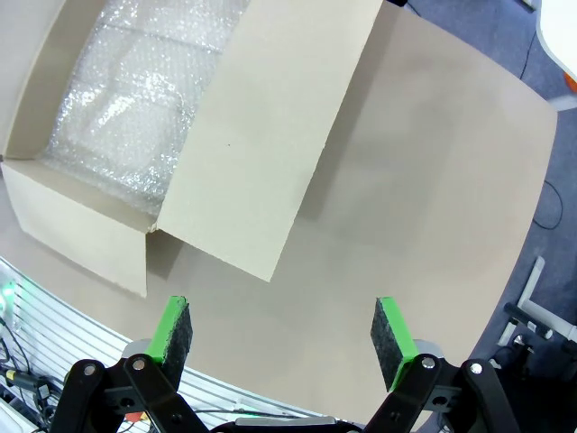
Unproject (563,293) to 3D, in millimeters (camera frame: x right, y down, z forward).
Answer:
(1494, 387, 1295)

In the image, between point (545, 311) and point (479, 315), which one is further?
point (545, 311)

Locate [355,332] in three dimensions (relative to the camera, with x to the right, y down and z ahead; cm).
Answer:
(9.2, 15.2, 42.9)

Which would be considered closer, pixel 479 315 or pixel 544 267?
pixel 479 315

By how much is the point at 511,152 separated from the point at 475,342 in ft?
0.962

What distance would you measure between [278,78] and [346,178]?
0.534 ft

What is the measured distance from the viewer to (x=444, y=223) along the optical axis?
40.8 centimetres

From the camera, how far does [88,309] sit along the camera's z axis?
434 millimetres

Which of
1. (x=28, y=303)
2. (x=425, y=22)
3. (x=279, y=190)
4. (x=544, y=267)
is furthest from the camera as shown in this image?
(x=544, y=267)

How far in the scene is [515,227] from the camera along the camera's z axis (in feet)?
1.338

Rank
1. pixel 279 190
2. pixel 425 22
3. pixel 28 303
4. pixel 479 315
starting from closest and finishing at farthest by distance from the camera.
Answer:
1. pixel 279 190
2. pixel 425 22
3. pixel 479 315
4. pixel 28 303

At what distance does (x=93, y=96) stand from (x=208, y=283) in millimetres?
315

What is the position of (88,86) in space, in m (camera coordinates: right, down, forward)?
(-0.287, -0.195, 0.379)

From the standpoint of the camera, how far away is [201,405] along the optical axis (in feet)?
1.998

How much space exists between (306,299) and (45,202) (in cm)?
35.6

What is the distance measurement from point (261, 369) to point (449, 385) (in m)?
0.399

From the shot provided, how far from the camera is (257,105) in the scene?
289mm

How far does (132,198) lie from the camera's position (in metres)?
0.393

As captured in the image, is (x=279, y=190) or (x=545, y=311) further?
(x=545, y=311)

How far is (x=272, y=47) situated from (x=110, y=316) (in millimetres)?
430

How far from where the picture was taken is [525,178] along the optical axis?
1.307 ft

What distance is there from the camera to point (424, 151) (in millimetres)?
396

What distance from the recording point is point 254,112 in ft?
0.953
